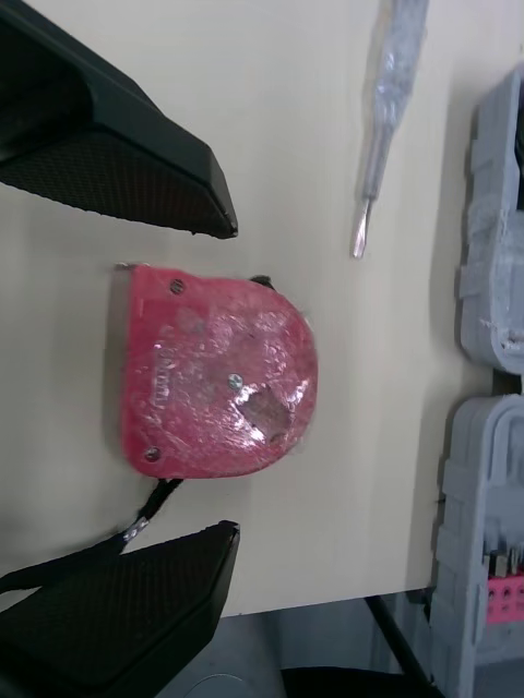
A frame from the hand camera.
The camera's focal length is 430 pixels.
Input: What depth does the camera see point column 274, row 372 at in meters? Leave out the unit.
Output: 0.130
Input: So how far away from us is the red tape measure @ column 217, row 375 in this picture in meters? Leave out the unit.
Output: 0.124
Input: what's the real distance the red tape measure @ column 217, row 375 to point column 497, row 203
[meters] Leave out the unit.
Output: 0.125
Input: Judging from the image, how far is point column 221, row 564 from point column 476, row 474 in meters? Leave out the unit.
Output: 0.110
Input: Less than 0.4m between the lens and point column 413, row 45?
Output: Yes.
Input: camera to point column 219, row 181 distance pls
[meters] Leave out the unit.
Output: 0.083
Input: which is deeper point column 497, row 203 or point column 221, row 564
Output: point column 497, row 203
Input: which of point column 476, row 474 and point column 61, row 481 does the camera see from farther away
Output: point column 476, row 474
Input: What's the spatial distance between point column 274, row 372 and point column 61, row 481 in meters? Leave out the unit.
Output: 0.066
